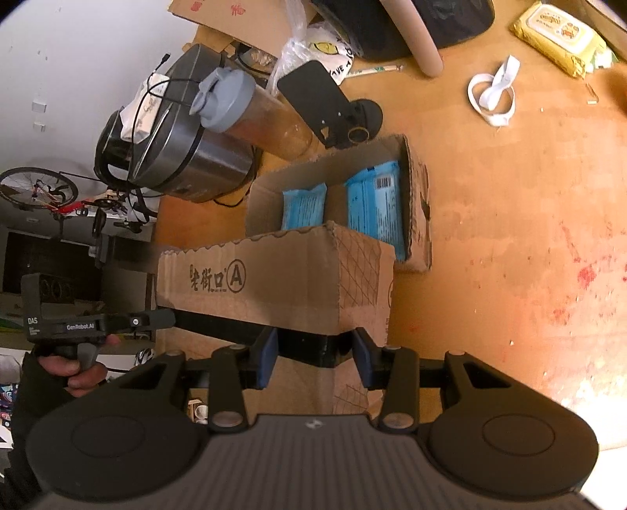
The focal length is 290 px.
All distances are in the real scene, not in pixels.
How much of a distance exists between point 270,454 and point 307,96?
0.36 metres

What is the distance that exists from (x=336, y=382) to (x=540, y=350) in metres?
0.24

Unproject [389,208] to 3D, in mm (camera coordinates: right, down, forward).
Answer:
(89, -64, 319)

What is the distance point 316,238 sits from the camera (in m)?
0.14

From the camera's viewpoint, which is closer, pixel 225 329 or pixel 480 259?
pixel 225 329

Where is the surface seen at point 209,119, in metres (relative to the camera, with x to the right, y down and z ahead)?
(-0.128, -0.182, 0.317)

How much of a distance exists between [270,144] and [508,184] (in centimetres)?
31.8

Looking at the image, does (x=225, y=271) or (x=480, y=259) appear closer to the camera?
(x=225, y=271)

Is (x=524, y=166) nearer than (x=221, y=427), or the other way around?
(x=221, y=427)

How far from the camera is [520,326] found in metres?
0.23

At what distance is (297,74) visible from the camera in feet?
0.96

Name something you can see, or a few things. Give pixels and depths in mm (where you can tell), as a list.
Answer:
- wipes pack (556, 35)
- worktop (510, 235): 254 mm
- desk (529, 235): 240 mm
- open carton (417, 203): 263 mm
- phone stand (329, 106): 322 mm
- shaker bottle (250, 113): 329 mm

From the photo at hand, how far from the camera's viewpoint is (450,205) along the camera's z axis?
0.30 m

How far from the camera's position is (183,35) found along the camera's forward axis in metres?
0.66

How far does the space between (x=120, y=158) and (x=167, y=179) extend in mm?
328

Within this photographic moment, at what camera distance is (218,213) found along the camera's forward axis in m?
0.58

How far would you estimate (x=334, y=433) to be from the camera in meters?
0.05

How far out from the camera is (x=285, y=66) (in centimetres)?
37.9
